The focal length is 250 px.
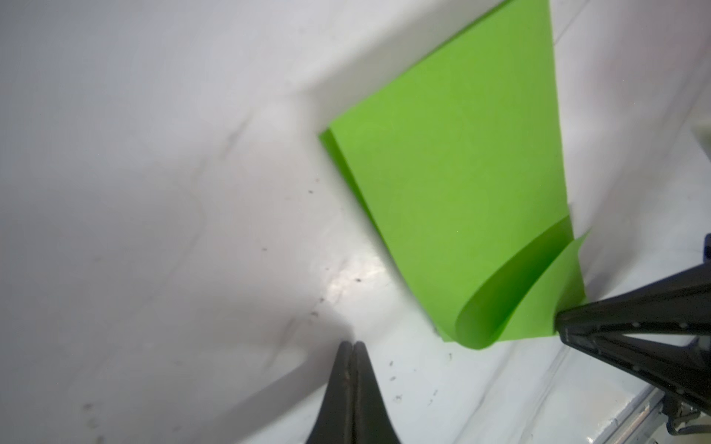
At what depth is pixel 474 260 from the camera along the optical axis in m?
0.111

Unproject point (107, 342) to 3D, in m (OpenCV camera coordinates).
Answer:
(-0.066, 0.032, 0.067)

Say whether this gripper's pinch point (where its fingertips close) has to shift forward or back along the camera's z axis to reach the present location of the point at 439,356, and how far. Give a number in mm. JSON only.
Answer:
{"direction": "forward", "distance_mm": 24}

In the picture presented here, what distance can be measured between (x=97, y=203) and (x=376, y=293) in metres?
0.087

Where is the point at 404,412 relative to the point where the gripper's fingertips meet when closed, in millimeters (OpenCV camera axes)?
(25, 34, 21)

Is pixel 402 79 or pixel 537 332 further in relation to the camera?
pixel 537 332

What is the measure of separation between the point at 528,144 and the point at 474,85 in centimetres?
3.9

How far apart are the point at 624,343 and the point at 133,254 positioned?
22.8 centimetres

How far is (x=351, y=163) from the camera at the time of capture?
80 mm

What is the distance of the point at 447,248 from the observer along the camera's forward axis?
10.3 cm

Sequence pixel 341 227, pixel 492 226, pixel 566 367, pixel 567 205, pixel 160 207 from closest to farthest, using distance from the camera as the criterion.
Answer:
pixel 160 207
pixel 341 227
pixel 492 226
pixel 567 205
pixel 566 367

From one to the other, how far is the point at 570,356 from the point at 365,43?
0.711ft

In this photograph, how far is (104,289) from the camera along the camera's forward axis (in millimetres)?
65

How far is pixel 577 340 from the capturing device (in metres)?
0.143

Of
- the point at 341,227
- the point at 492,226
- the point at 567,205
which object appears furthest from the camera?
the point at 567,205

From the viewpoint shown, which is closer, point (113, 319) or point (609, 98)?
point (113, 319)

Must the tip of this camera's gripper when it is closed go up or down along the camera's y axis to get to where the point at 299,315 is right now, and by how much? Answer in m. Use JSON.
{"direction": "up", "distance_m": 0.018}

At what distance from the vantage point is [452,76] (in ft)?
0.285

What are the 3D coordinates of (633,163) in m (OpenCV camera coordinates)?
(0.174, -0.030, 0.153)

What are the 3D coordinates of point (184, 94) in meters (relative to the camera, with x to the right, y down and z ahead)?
(-0.043, -0.029, 0.063)

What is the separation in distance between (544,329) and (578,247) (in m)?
0.049

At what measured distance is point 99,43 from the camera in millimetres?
56

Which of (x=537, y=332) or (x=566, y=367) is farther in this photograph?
(x=566, y=367)

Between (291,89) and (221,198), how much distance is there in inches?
1.40

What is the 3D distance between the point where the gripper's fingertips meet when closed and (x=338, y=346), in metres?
0.006

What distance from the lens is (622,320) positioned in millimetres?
127

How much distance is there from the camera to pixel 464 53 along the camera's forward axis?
87 millimetres
